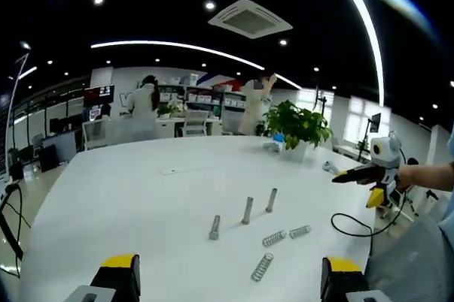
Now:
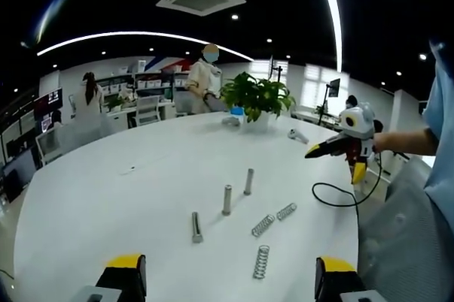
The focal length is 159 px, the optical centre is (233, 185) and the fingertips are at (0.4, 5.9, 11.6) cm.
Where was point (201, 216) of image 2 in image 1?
[222, 220]
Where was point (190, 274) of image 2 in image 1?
[198, 263]
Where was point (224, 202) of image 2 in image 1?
[245, 212]
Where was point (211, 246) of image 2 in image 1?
[224, 246]
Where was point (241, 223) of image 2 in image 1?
[255, 233]
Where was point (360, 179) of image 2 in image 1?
[375, 203]
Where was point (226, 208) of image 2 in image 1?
[245, 218]
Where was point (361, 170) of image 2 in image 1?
[378, 195]
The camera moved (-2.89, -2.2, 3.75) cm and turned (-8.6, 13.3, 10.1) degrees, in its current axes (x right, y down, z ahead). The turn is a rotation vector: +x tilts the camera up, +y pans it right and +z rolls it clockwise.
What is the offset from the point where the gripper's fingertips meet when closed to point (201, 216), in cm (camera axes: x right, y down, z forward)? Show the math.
In image 1: (222, 220)
Lens distortion: small
Corrected for the turn = (222, 220) rotated by (8.6, -13.3, -10.1) degrees = (189, 201)
Parallax in y = 201 - 216 = -15 px
Pixels from centre = 201 - 185 = 16 px
Depth = (focal length · move down - pixels from centre · move ahead) / parallax = (159 · (-2.2) - 16 · 3.75) / (-15) = (-349.8 - 60) / (-15) = -409.8 / (-15) = 27.3 cm
Right of the camera ≈ -5.8 cm
Down from the camera ≈ 5.5 cm
From the fingertips = (right, down, depth) - fingertips = (-5.8, 5.5, 27.3) - (0.4, 5.9, 11.6) = (-6.2, -0.4, 15.7) cm
If I closed now, would that point be between the fingertips? no
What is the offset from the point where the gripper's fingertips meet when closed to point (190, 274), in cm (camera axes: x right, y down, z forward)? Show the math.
In image 1: (198, 263)
Lens distortion: too large to triangulate
Estimated depth ≈ 17.9 cm
Right of the camera ≈ -5.7 cm
Down from the camera ≈ 11.7 cm
From the fingertips = (right, down, depth) - fingertips = (-5.7, 11.7, 17.9) - (0.4, 5.9, 11.6) = (-6.1, 5.8, 6.3) cm
If I closed now, would that point be between the fingertips? no
